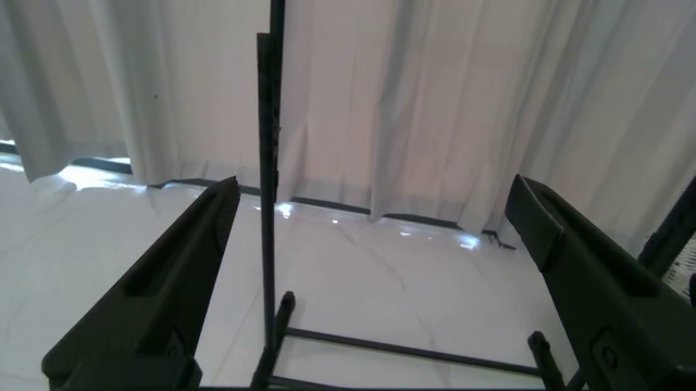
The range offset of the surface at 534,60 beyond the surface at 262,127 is sixty-four centimetres.
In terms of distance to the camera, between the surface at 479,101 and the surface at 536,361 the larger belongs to the surface at 479,101.
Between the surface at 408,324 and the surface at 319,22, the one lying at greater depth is the surface at 319,22.
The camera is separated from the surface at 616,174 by one hundred twenty-seven centimetres.
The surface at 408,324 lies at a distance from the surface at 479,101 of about eighty-one centimetres.
